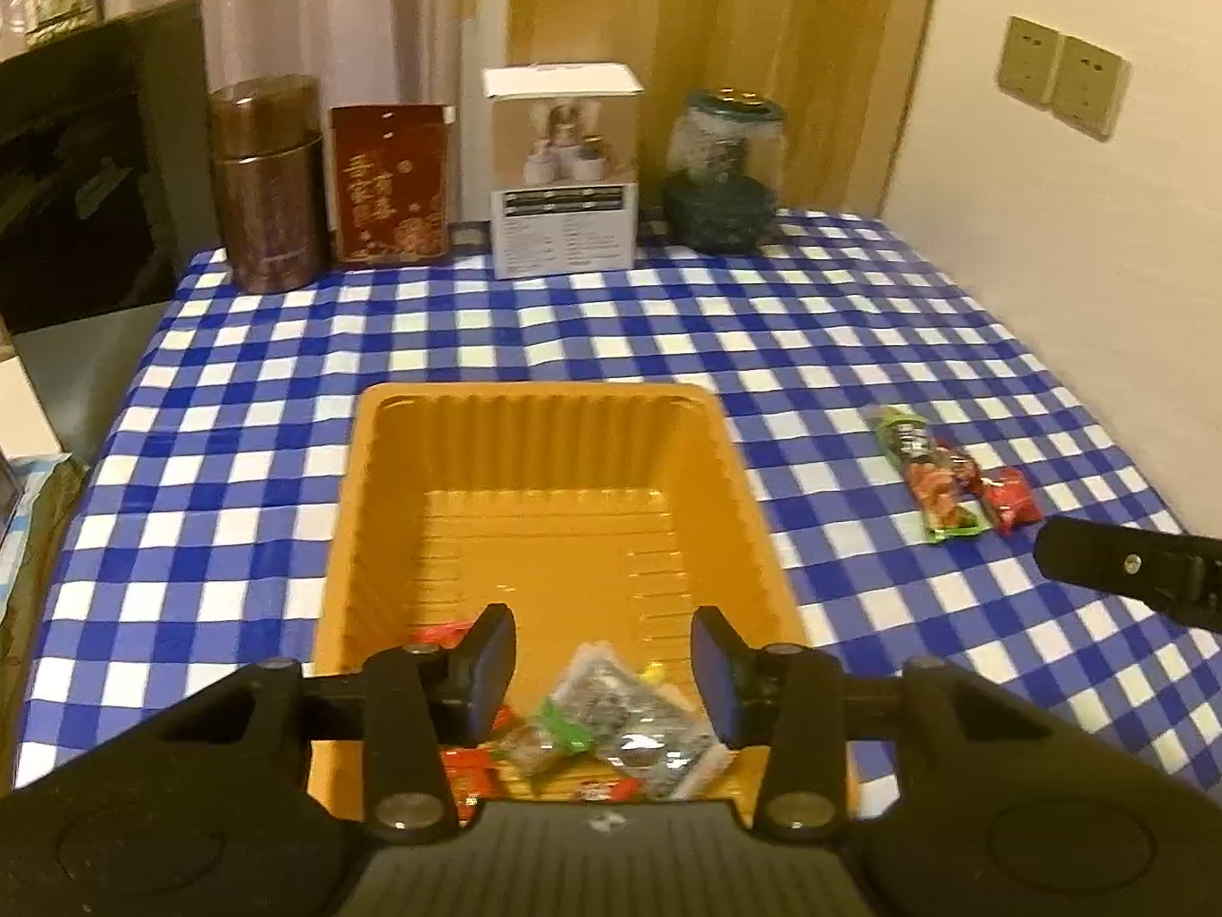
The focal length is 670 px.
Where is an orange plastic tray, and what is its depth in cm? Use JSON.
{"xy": [533, 464], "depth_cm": 40.7}
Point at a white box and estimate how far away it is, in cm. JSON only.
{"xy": [565, 169], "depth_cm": 54.4}
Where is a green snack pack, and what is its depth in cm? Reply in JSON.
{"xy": [928, 478], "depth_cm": 41.8}
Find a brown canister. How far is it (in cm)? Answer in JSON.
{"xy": [265, 183], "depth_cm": 49.7}
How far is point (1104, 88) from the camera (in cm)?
42.1
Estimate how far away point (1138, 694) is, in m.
0.310
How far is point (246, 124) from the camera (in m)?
0.460
